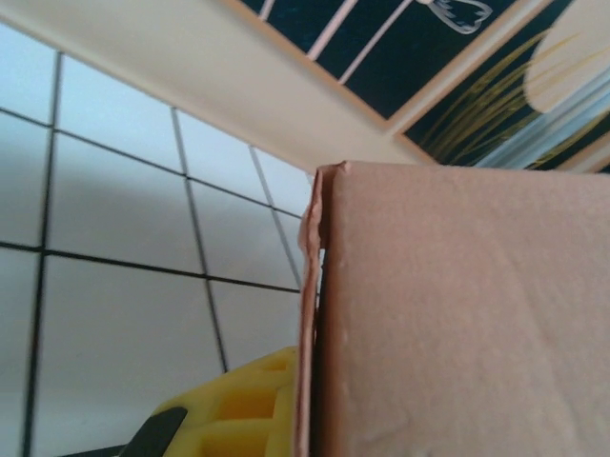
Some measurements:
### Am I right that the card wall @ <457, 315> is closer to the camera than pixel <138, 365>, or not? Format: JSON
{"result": true}

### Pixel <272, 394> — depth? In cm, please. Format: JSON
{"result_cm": 7.0}

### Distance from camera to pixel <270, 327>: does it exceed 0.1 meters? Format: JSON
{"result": true}

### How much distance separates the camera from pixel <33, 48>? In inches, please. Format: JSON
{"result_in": 11.1}

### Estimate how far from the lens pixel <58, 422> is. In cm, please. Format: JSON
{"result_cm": 15.5}

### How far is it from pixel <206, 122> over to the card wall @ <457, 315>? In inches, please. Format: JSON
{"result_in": 15.3}

